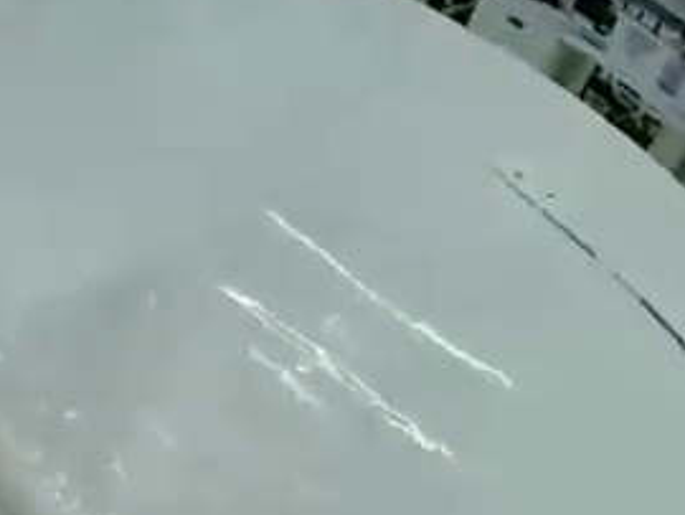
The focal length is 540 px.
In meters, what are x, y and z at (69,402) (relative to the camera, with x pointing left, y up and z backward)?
(0.097, -0.054, -0.172)

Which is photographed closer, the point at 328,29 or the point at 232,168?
the point at 232,168

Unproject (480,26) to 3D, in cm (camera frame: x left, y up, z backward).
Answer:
(-61.0, 90.9, -198.9)

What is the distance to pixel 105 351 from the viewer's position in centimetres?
19.4

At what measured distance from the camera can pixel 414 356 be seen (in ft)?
0.855

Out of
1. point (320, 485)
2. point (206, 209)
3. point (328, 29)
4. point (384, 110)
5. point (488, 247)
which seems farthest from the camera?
point (328, 29)

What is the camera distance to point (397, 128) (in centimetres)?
45.8

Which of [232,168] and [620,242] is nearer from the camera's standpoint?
[232,168]

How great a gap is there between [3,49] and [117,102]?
0.428 ft

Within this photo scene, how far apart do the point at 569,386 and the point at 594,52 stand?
80.34 inches

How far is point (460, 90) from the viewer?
2.066 feet

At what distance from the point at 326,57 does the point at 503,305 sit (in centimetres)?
33.7

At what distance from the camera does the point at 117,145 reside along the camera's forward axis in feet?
0.970

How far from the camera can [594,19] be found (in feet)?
13.874

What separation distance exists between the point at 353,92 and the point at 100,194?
0.952 ft

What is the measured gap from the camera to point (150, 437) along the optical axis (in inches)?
6.93

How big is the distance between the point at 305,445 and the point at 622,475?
0.196 m

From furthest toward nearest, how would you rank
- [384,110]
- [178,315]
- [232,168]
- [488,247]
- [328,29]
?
[328,29], [384,110], [488,247], [232,168], [178,315]

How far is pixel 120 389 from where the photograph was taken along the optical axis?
184 mm

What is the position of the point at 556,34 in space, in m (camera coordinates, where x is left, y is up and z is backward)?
(-0.903, 0.856, -1.883)

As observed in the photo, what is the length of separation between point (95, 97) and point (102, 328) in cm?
20.4

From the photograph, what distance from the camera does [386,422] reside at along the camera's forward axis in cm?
22.4

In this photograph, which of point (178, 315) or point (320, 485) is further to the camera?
point (178, 315)
